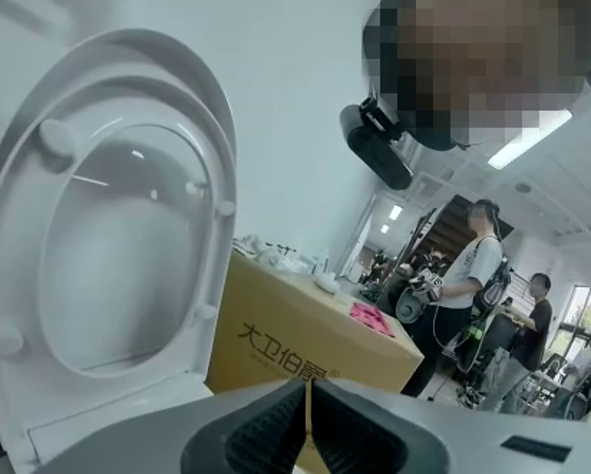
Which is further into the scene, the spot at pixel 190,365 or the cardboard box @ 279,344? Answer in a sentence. Out of the spot at pixel 190,365 and the cardboard box @ 279,344, the one further from the camera is the cardboard box @ 279,344.
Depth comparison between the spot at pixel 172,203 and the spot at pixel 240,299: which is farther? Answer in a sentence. Of the pair the spot at pixel 172,203 and the spot at pixel 240,299, the one farther out is the spot at pixel 240,299.
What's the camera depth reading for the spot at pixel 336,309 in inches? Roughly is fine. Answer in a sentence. Judging by eye, the spot at pixel 336,309 is 27 inches from the camera.
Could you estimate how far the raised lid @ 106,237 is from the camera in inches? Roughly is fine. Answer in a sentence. The raised lid @ 106,237 has a depth from the camera of 10 inches.
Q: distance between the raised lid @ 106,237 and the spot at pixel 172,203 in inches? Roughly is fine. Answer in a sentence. A string stretched from the raised lid @ 106,237 to the spot at pixel 172,203 would measure 4 inches.
